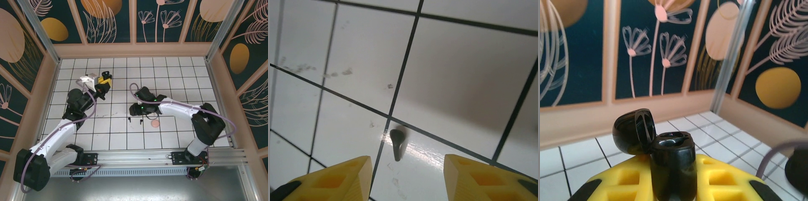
Of point (756, 188) and point (773, 21), which one is farther from the camera?
[1] point (773, 21) [2] point (756, 188)
[1]
Would you say point (732, 21) is behind point (708, 164), depth-wise, from the camera's view?
[1] Yes [2] No
[1]
Give me the depth of the charging case at (673, 163).
[1] 32mm [2] 65mm [3] 132mm [4] 270mm
[2]
What's the depth of point (676, 27) in this frame?
[1] 1057mm [2] 601mm [3] 342mm [4] 195mm
[2]
